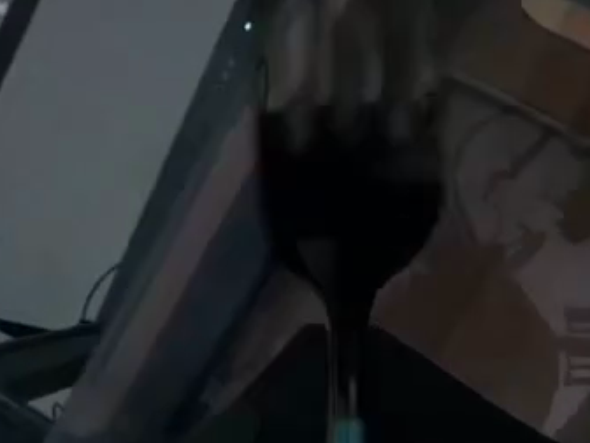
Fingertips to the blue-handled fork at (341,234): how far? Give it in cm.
2.9

